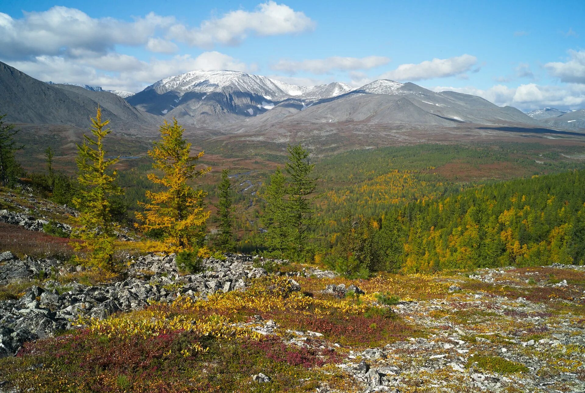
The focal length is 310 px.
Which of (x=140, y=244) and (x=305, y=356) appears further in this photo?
(x=140, y=244)

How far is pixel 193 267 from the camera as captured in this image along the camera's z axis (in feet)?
81.5

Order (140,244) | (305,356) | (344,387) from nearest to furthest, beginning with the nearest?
1. (344,387)
2. (305,356)
3. (140,244)

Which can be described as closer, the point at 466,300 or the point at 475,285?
the point at 466,300

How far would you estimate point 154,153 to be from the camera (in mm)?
27375

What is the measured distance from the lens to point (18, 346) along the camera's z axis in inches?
398

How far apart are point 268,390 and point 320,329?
254 inches

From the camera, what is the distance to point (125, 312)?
1471 cm

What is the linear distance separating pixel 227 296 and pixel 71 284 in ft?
30.8

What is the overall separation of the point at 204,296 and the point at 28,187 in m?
78.0

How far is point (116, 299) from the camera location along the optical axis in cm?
1598

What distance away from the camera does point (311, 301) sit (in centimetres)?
1917

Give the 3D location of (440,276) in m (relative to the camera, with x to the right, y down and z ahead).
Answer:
(16.36, 8.88, 33.94)

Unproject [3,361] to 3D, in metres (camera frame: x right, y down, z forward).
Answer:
(-8.35, 4.77, 8.85)

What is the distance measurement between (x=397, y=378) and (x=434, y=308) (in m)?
11.7

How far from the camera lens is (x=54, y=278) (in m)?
20.1

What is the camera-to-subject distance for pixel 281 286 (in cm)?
2120

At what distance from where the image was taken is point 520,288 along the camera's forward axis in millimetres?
26422

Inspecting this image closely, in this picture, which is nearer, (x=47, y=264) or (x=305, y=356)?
(x=305, y=356)

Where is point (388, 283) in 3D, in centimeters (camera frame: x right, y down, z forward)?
(849, 772, 2703)

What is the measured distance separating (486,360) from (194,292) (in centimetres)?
1500

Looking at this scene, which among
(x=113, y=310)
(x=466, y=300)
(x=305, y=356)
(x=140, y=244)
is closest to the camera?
(x=305, y=356)

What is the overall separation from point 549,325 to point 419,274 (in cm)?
1826
